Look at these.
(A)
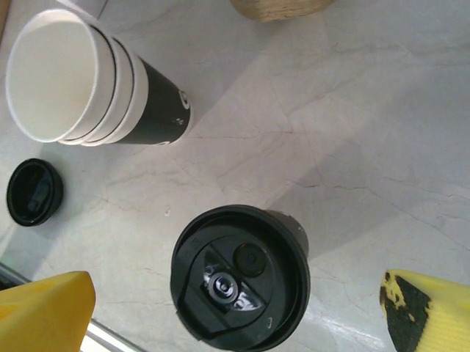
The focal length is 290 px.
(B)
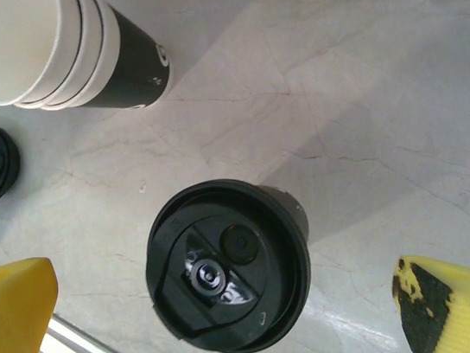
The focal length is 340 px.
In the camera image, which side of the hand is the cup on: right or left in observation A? Left.
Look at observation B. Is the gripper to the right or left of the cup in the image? Right.
